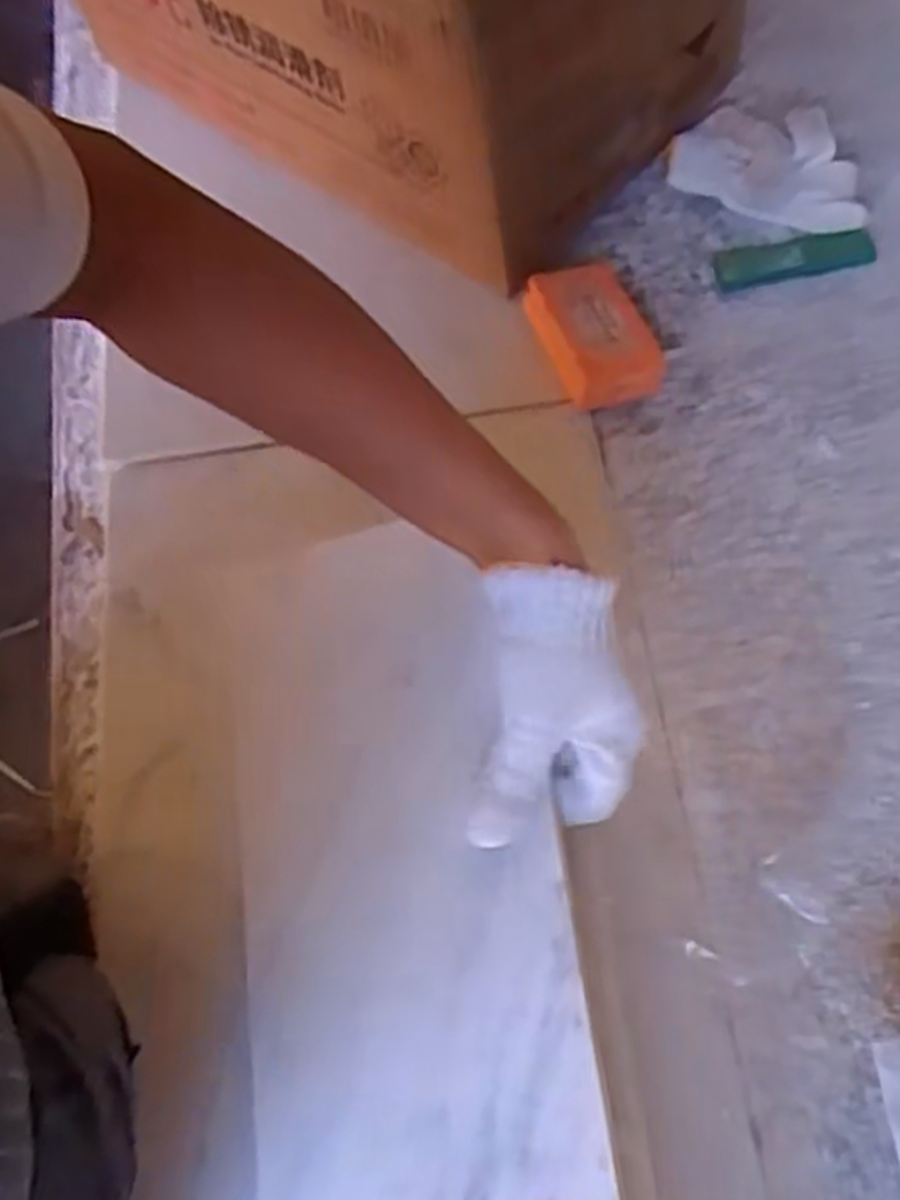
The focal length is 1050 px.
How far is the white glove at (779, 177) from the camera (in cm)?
76.6
